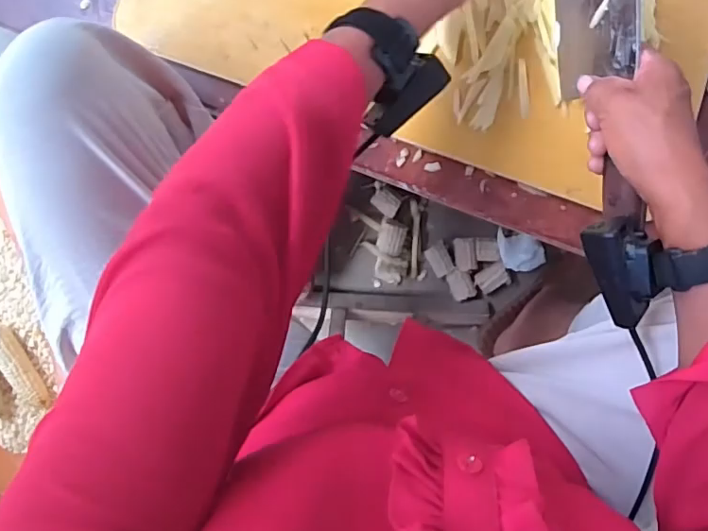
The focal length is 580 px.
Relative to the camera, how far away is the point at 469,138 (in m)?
0.518

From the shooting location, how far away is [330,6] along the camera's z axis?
0.538m

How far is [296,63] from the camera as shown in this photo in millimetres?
335

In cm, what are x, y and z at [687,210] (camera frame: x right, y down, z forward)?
(18.9, -3.0, 29.3)

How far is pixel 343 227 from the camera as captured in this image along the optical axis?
814 millimetres

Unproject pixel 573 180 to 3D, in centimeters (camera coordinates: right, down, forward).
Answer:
(20.1, -7.9, 50.5)

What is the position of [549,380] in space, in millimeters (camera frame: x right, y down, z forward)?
(149, 92, 432)

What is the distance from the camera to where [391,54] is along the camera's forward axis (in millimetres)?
360

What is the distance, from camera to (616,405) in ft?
1.291

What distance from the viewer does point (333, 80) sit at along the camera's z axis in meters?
0.334

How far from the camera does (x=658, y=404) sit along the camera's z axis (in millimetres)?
335

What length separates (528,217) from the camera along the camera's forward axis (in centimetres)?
52.6
